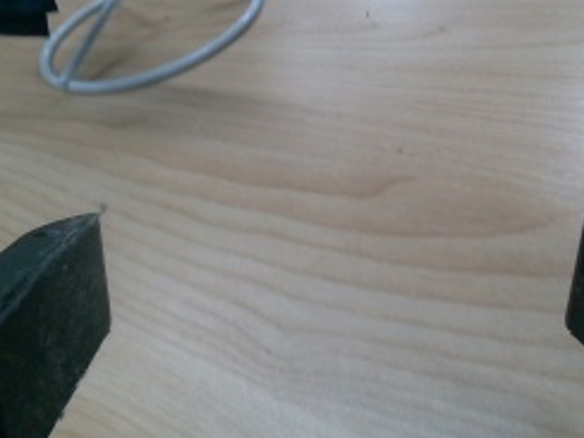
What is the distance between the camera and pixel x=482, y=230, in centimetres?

About 15.7 cm

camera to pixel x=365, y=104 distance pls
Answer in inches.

About 8.3 in

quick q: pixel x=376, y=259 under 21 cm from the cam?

Yes

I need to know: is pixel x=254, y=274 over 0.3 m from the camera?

No

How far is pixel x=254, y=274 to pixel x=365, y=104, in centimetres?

About 8.9 cm

